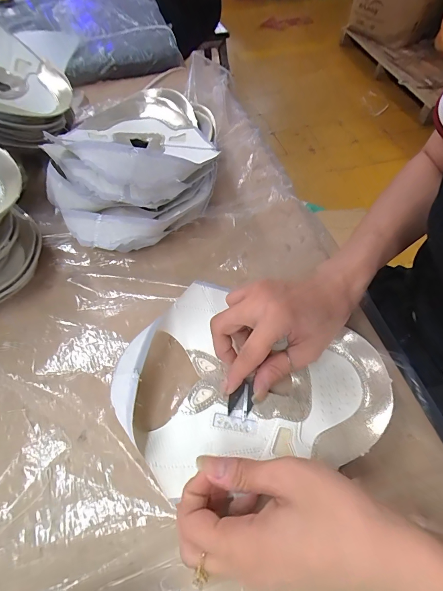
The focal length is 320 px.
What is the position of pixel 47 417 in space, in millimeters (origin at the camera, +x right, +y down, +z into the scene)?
(-145, 102, 269)

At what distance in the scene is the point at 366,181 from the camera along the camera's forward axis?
149.4cm

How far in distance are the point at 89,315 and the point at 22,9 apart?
857 millimetres

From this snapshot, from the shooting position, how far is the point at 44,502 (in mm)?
241

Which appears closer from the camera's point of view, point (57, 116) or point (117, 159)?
point (117, 159)

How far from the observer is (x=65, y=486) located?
0.811 feet

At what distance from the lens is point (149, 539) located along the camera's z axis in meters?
0.226

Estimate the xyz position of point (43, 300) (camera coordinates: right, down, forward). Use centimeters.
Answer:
(-18.6, 0.6, 33.8)

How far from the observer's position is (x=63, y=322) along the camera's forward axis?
30.6cm

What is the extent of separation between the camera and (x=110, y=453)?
254 mm

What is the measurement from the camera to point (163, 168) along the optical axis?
0.966 feet

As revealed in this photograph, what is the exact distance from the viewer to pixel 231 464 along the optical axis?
0.679 feet

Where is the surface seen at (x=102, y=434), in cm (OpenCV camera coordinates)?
(-9.5, 11.1, 25.9)

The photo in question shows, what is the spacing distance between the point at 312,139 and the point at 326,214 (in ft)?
3.321

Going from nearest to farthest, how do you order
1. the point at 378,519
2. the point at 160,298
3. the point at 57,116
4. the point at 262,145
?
1. the point at 378,519
2. the point at 160,298
3. the point at 57,116
4. the point at 262,145

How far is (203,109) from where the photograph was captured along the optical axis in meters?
0.436

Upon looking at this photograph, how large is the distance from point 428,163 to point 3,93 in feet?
1.651

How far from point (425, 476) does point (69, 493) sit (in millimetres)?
268

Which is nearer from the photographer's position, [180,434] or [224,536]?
[224,536]

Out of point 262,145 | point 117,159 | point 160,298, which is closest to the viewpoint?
point 117,159

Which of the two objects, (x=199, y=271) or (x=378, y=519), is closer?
(x=378, y=519)

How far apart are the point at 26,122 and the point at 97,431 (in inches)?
14.13

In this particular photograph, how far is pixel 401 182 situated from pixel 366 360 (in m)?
0.199
